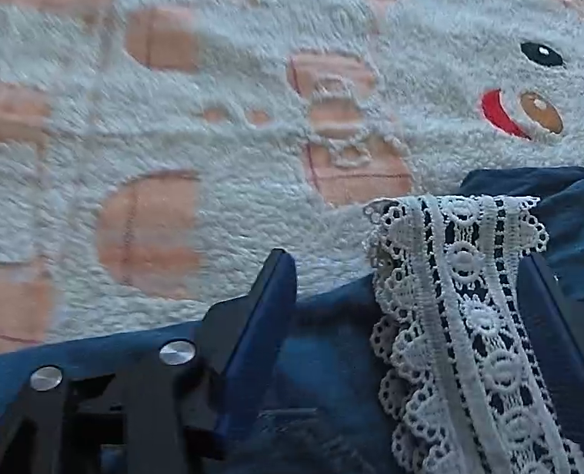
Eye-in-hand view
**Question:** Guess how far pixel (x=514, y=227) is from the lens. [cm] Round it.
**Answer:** Around 16 centimetres.

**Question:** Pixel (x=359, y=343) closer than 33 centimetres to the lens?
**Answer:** Yes.

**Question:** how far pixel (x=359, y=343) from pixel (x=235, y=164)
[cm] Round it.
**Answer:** Around 10 centimetres.

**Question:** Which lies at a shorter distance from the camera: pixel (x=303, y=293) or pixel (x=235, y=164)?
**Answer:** Pixel (x=303, y=293).

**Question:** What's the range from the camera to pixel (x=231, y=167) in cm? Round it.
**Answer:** Around 20 centimetres.

